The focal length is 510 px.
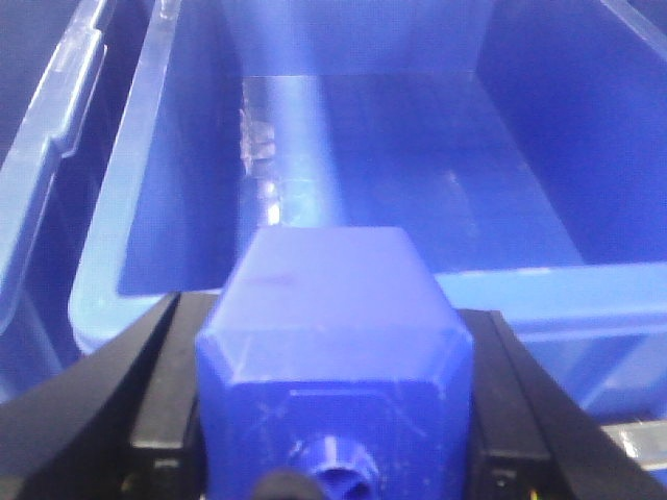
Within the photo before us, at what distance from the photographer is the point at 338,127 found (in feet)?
1.811

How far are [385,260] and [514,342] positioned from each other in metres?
0.029

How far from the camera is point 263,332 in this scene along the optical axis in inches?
2.91

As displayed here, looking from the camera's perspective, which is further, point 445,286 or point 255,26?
point 255,26

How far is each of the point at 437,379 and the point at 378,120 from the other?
516 millimetres

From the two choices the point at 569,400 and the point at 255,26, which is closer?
the point at 569,400

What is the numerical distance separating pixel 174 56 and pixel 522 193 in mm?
333

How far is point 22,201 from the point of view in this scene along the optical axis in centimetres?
23.2

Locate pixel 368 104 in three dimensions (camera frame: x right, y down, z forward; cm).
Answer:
(5.5, -14.1, 58.5)

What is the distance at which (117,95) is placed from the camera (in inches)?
14.93

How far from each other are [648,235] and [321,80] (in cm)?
38.6

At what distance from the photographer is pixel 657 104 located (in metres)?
0.349

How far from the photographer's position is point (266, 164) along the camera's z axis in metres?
0.506

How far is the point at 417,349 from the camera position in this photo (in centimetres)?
7.3

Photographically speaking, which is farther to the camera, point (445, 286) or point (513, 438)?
point (445, 286)

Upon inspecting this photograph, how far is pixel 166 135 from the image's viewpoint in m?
0.294

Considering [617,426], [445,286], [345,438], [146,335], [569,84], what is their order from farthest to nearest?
[569,84], [617,426], [445,286], [146,335], [345,438]

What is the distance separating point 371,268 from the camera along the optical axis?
0.093 m

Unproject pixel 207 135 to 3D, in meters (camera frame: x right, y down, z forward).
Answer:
(-0.097, -0.080, 0.447)

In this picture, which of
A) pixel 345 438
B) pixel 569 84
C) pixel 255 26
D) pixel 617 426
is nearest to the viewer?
pixel 345 438

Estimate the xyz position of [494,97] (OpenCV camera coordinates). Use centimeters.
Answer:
(19.7, -14.8, 58.4)

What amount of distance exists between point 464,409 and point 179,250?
0.852 ft

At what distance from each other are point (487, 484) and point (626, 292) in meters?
0.173
